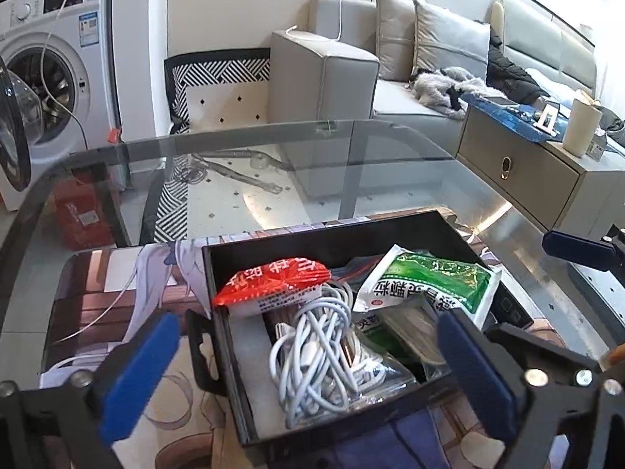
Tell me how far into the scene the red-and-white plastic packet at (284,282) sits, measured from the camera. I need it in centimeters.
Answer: About 16.0 centimeters.
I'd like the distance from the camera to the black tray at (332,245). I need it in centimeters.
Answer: About 21.9 centimeters.
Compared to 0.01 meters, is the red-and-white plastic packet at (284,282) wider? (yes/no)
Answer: Yes.
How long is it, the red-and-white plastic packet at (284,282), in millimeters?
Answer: About 63 millimeters.
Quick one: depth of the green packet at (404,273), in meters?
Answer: About 0.189 meters.
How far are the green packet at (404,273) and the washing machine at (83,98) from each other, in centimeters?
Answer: About 111.9 centimeters.
